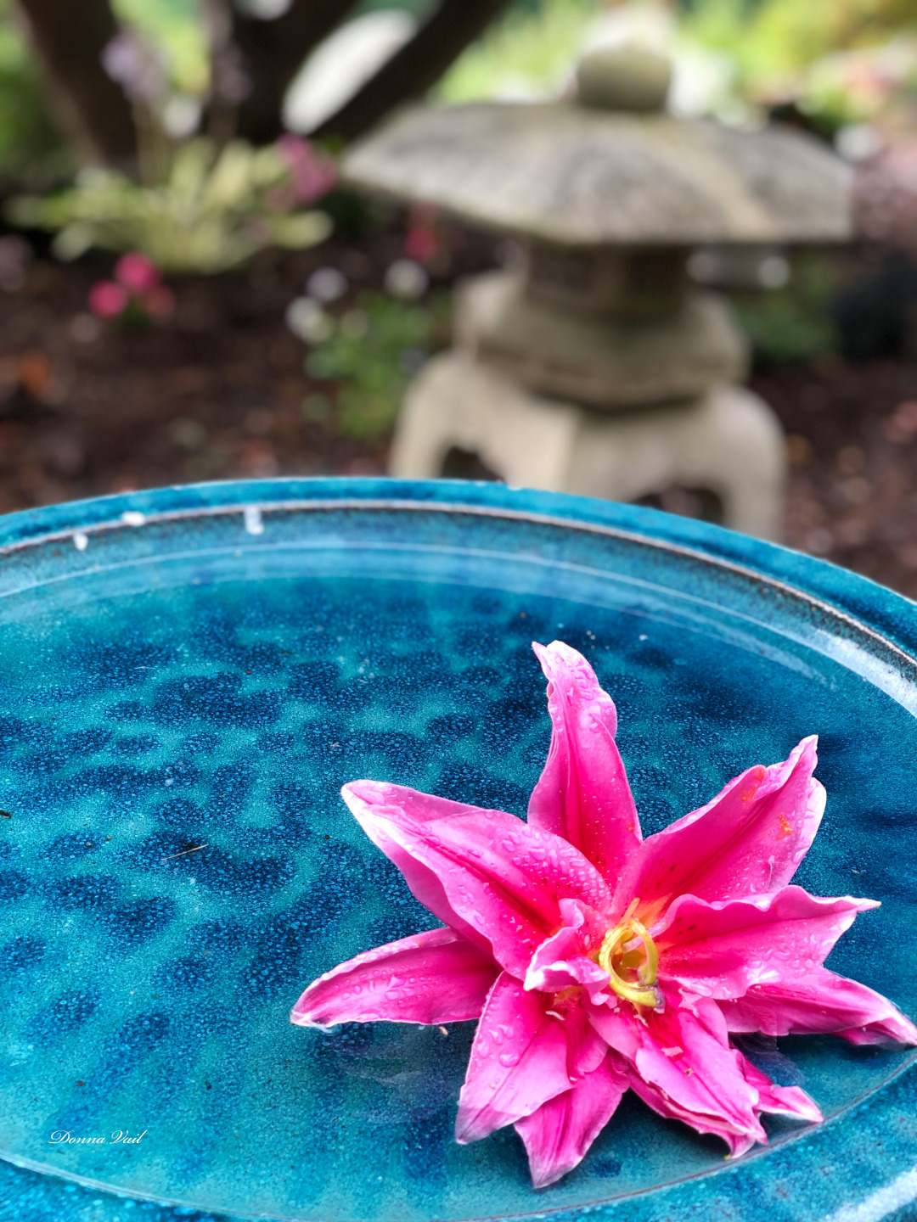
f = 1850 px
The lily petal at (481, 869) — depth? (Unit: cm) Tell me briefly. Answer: About 51.5cm from the camera.
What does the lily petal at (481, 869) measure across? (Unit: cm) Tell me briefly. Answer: Close to 3.4cm.
